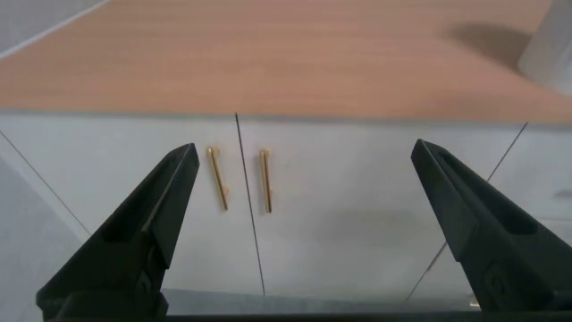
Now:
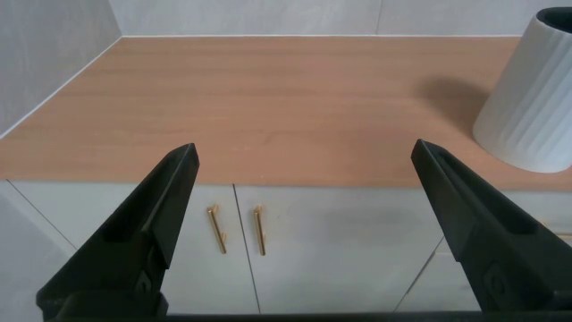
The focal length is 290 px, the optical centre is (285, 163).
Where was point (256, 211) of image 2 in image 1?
[263, 155]
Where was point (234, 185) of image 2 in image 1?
[237, 117]
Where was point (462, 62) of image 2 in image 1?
[498, 10]
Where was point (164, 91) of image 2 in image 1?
[165, 31]
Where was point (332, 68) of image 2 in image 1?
[351, 14]
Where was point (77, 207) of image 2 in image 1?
[62, 148]
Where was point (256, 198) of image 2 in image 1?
[262, 138]
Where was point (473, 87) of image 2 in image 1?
[513, 30]
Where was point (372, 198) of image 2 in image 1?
[399, 136]
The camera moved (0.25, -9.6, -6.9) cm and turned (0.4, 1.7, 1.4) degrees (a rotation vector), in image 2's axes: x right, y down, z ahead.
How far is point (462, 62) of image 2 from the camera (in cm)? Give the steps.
In image 1: (498, 10)
Lens distortion: small
With the camera's turn undone = (498, 10) rotated by (-0.4, -1.7, -1.4) degrees = (481, 11)
Shift in y = 11 − 62 = -51 px
Pixels from centre = 11 − 163 = -152 px
Depth = (focal length × move down − pixels from centre × move ahead) / shift = (290 × (-9.6) − (-152) × (-6.9)) / (-51) = (-2784 − 1048.8) / (-51) = -3832.8 / (-51) = 75.2 cm
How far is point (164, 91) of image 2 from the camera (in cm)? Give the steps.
In image 1: (165, 31)
Lens distortion: small
With the camera's turn undone = (165, 31) rotated by (-0.4, -1.7, -1.4) degrees = (152, 35)
Shift in y = 35 − 91 = -56 px
Pixels from centre = 35 − 163 = -128 px
Depth = (focal length × move down − pixels from centre × move ahead) / shift = (290 × (-9.6) − (-128) × (-6.9)) / (-56) = (-2784 − 883.2) / (-56) = -3667.2 / (-56) = 65.5 cm
